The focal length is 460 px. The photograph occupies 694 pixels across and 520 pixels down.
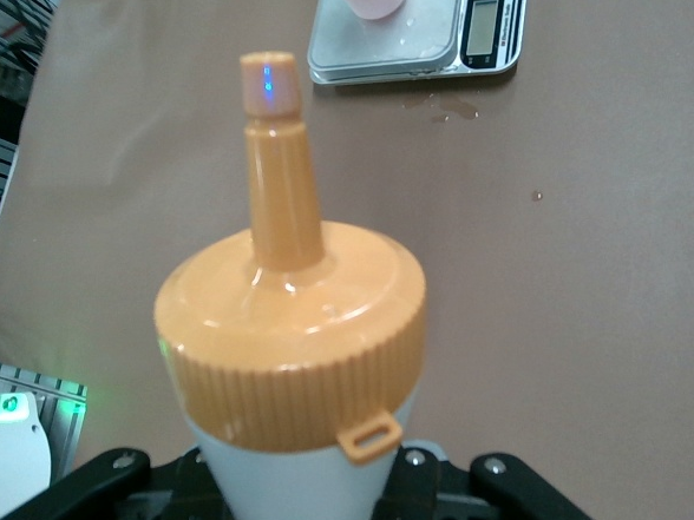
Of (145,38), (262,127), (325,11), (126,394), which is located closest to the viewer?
(262,127)

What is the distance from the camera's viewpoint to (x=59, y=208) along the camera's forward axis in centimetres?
61.2

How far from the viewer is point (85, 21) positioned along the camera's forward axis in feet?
2.236

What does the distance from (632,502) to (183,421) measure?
38.5 centimetres

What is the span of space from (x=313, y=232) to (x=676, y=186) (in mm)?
350

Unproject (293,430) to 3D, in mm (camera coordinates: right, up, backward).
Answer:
(-9, -28, -75)

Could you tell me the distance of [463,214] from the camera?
387 mm

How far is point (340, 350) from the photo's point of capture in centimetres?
7.2

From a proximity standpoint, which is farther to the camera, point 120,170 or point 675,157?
point 120,170

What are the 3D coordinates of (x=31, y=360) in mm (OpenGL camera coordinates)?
(-390, -124, -569)

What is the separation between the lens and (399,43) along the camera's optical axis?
40.8 centimetres

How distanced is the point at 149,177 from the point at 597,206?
483mm

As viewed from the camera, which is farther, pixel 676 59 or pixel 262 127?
pixel 676 59

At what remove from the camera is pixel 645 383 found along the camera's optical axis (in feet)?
1.011

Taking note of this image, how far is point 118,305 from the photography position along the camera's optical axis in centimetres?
52.8

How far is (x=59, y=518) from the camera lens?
9.4 centimetres

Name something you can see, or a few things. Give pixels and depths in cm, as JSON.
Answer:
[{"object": "bottle", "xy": [289, 347], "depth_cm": 7.2}]

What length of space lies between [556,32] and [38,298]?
660 millimetres
